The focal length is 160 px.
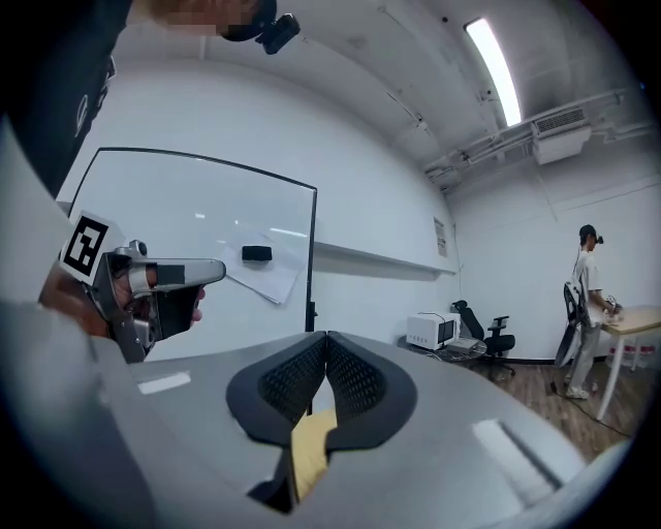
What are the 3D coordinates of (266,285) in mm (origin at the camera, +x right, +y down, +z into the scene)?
(-250, 98, 585)

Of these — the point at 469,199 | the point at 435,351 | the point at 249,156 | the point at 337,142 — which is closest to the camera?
the point at 249,156

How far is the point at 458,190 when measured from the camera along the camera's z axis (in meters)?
2.377

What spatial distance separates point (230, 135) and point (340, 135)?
3.154ft

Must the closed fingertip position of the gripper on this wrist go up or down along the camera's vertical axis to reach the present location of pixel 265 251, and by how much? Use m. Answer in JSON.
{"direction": "up", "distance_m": 0.088}

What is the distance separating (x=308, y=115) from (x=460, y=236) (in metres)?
2.951

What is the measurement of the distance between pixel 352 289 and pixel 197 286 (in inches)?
44.38

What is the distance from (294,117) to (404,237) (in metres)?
1.439

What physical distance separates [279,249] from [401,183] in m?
1.677

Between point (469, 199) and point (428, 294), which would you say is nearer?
point (428, 294)

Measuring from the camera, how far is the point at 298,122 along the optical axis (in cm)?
99.1

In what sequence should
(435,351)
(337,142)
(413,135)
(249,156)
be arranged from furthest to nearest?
(413,135) → (337,142) → (435,351) → (249,156)

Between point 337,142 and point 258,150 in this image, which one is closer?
point 258,150

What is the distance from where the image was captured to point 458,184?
2327mm

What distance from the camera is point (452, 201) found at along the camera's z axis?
2.474 meters

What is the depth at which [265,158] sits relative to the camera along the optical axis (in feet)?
2.629

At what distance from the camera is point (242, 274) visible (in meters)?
0.542

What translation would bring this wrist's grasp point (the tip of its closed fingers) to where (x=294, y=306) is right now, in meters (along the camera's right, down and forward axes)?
(-0.144, 0.139, 0.527)

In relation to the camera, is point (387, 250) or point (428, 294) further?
point (428, 294)

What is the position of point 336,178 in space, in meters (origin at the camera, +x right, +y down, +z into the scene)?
(0.041, -0.614, 1.085)

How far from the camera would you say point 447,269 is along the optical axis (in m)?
2.012

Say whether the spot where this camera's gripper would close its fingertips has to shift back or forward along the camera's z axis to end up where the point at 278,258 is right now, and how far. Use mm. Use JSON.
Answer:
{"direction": "forward", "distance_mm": 519}

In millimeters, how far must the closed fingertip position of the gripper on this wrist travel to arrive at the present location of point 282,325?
564

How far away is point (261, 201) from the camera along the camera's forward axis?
621 mm

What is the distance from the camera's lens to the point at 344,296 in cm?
116.2

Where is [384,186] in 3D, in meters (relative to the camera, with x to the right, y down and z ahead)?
(0.535, -0.736, 1.422)

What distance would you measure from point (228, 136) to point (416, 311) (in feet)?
7.511
